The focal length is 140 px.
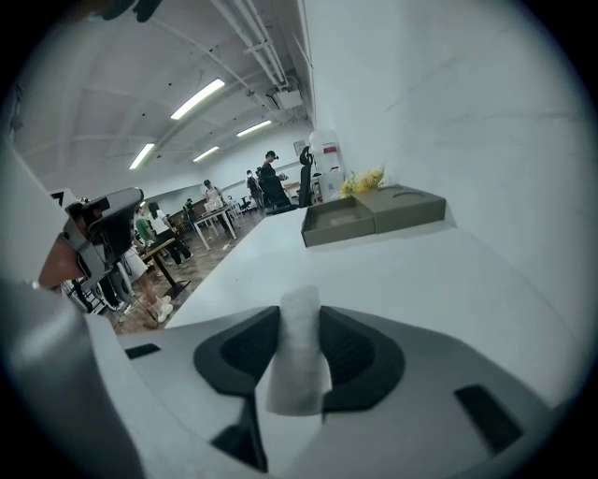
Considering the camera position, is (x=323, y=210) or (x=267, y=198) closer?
(x=323, y=210)

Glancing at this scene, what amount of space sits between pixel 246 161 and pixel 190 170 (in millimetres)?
2320

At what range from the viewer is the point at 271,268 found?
286mm

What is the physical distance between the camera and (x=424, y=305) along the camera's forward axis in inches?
4.92

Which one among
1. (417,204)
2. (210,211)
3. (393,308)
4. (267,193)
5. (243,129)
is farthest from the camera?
(243,129)

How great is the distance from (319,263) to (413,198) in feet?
0.886

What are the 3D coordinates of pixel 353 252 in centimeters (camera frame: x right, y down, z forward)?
(10.0, 2.8, 25.9)

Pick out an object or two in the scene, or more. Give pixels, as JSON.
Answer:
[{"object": "drawer", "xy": [338, 224]}, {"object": "white wall", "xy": [448, 104]}]

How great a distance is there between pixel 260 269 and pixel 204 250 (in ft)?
11.474

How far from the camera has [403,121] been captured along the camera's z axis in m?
0.273

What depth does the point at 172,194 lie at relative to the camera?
4010mm

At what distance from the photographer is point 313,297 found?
19.1cm

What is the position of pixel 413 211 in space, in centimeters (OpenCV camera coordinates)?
(23.9, -5.4, 25.3)

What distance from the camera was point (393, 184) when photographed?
441 mm

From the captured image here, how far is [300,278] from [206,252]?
335.6 cm

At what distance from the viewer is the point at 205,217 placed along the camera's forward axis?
8.709ft

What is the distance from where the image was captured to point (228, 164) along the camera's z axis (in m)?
4.589

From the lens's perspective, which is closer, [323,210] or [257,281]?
[257,281]
